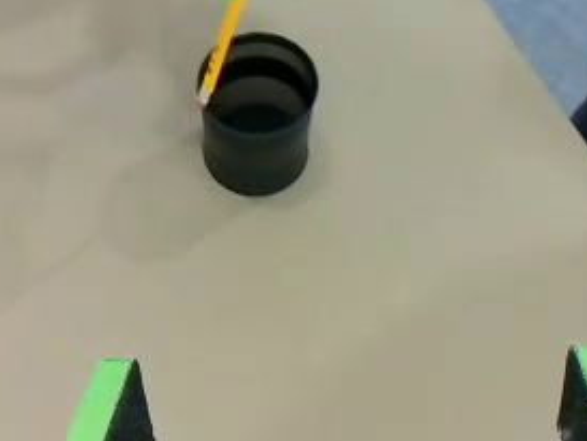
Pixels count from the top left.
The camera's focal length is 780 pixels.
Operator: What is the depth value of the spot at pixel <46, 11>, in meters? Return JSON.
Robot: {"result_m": 0.652}
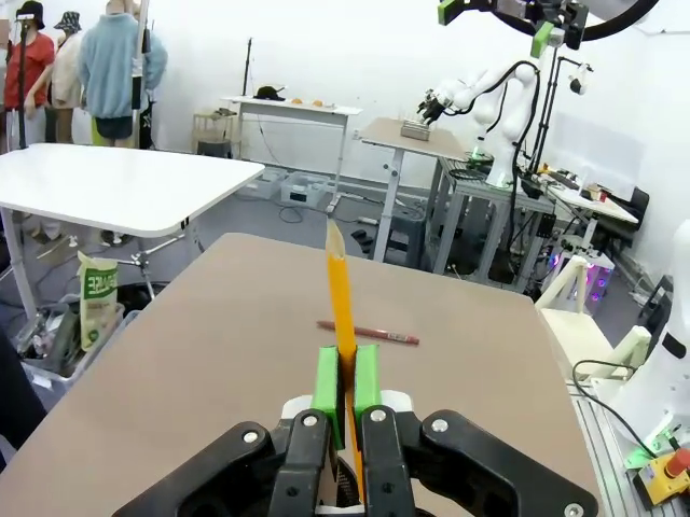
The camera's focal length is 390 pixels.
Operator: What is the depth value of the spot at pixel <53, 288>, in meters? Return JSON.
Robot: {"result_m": 1.864}
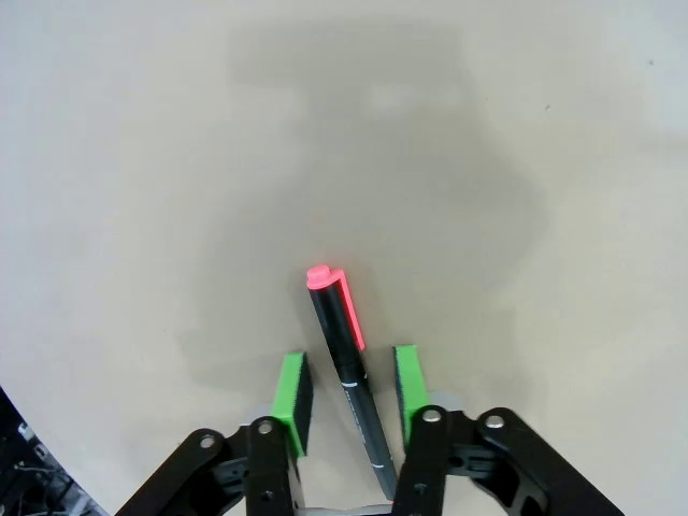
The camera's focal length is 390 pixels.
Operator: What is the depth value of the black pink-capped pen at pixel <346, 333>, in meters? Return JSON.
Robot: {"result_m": 0.140}
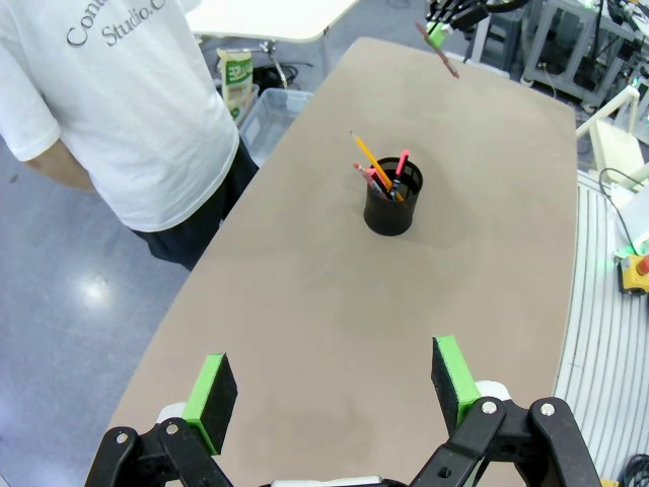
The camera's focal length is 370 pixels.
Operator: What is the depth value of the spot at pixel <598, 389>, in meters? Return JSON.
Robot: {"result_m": 0.566}
